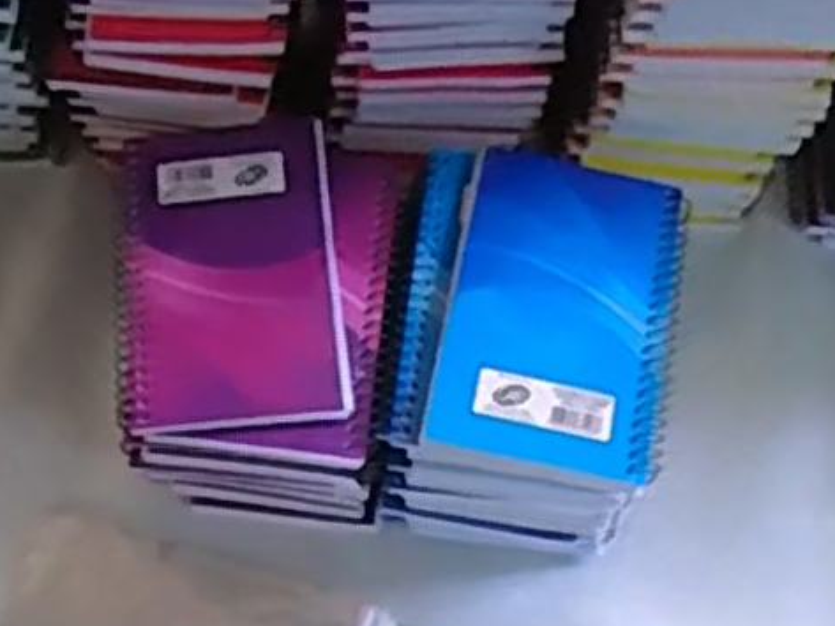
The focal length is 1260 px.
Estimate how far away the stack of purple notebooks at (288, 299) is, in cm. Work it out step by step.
Edges: (273, 120), (273, 519)
Physical size ≈ 16.7 cm
Apparent size = 519 − 120 = 399 px
Depth = focal length × physical size / apparent size = 1260 × 16.7 / 399 = 52.7 cm
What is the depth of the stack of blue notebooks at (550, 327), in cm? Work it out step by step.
Edges: (557, 158), (507, 544)
Physical size ≈ 16.0 cm
Apparent size = √((557 − 507)² + (544 − 158)²) = 389 px
Depth = focal length × physical size / apparent size = 1260 × 16.0 / 389 = 51.8 cm
